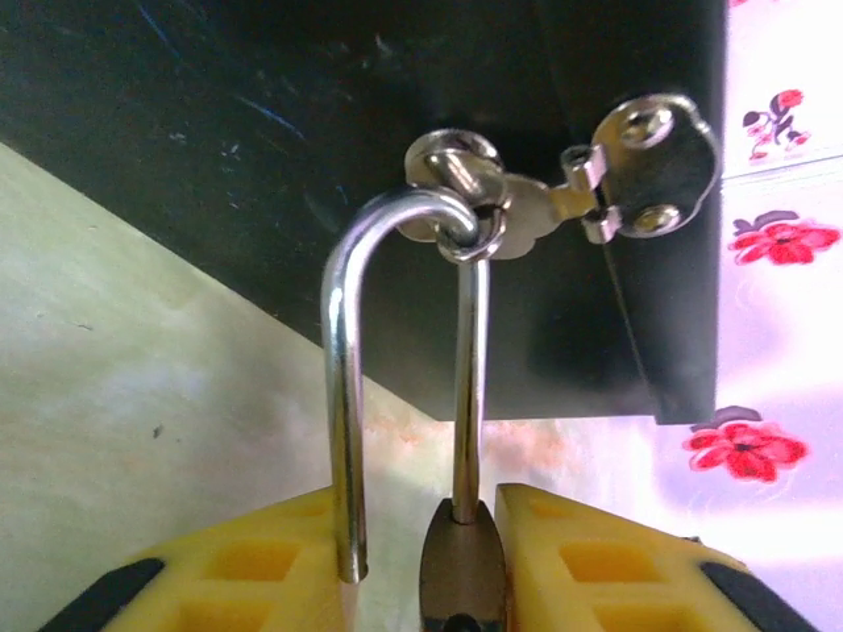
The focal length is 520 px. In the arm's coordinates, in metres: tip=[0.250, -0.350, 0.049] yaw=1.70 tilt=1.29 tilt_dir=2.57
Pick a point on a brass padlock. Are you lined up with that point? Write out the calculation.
Brass padlock: at (461, 570)
Spot straight below the gripper: (277, 475)
Error right in the picture ≈ -0.018 m (measured parallel to the ground, though from here the point appears right of the landing spot)
Error up in the picture ≈ -0.013 m
Picture right, in the arm's axes = (cos(yaw), sin(yaw)) = (cos(1.70), sin(1.70)) = (-0.129, 0.992)
Picture up, in the arm's axes = (-sin(yaw), cos(yaw)) = (-0.992, -0.129)
Move = error right × picture right + error up × picture up = -0.018 × (-0.129, 0.992) + (-0.013) × (-0.992, -0.129) = (0.015, -0.016) m
Goal = tip + move = (0.250, -0.350) + (0.015, -0.016) = (0.265, -0.366) m
Length of the move = √(0.015² + (-0.016)²) = 0.022 m
Lined up (within 0.02 m)? 0.022 ≥ 0.02, so no
